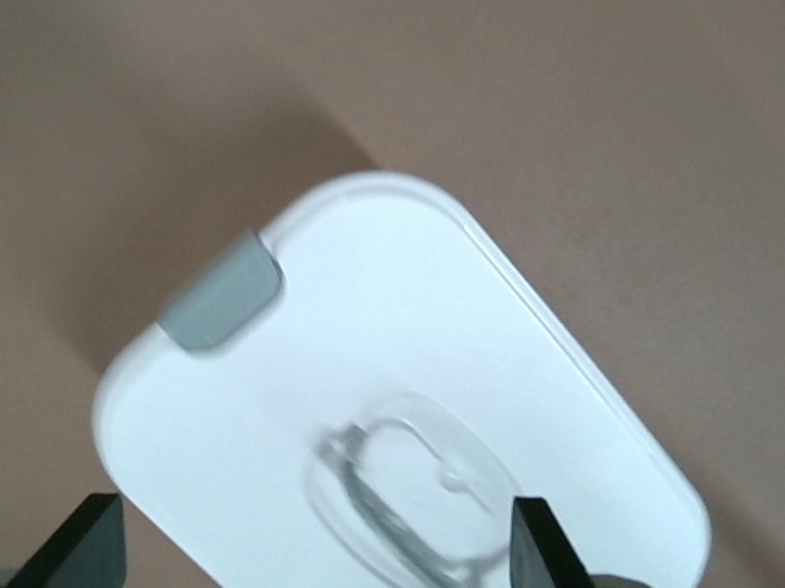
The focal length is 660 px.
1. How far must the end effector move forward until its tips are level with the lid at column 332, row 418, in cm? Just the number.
17.5
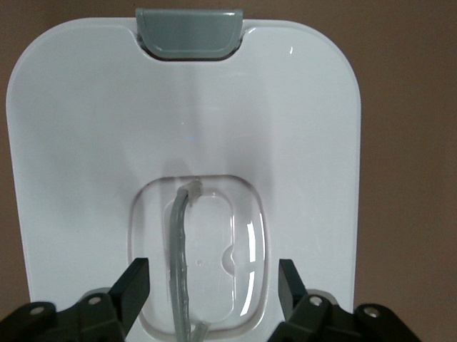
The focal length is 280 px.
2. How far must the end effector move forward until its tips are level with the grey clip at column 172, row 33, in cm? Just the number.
1.2
